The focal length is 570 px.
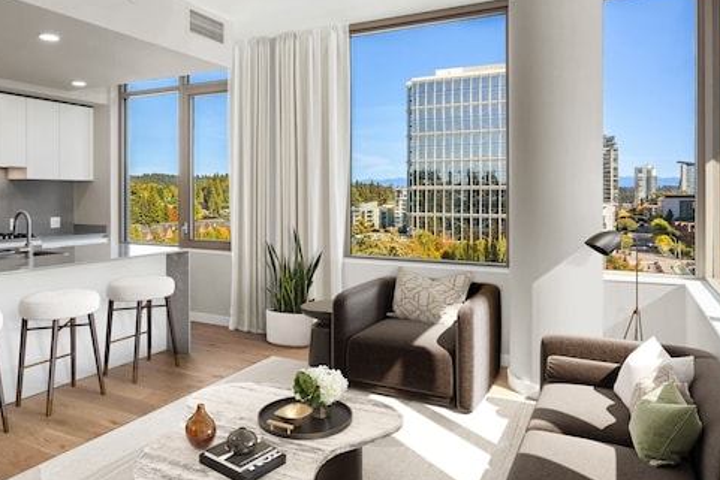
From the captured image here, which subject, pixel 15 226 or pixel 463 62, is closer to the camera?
pixel 463 62

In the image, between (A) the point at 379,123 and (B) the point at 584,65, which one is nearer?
(B) the point at 584,65

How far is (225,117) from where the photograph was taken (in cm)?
579

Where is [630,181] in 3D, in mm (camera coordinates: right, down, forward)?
(1925, -418, 4183)

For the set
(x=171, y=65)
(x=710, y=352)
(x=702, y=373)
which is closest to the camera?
(x=702, y=373)

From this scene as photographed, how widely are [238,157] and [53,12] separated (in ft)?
7.80

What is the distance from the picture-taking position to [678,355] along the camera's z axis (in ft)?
8.73

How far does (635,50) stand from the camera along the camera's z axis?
412 centimetres

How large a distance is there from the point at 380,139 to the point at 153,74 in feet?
6.91

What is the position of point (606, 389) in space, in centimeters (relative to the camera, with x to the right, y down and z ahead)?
(117, 71, 280)

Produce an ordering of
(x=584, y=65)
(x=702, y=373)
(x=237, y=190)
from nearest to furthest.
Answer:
(x=702, y=373)
(x=584, y=65)
(x=237, y=190)

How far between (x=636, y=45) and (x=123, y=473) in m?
4.22

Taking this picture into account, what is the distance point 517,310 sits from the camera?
3966 millimetres

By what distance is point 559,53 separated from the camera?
365 cm

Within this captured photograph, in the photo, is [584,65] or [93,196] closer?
[584,65]

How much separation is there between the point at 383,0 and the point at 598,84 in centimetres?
173

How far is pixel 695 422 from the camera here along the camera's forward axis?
2.01 m

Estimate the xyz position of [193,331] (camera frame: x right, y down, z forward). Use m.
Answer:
(-1.62, 0.89, 5.49)

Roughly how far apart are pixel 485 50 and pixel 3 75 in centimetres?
439

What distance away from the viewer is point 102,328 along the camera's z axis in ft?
13.9

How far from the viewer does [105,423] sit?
327cm

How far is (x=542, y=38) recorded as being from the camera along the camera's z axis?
368 centimetres

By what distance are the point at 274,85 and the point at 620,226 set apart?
10.4ft
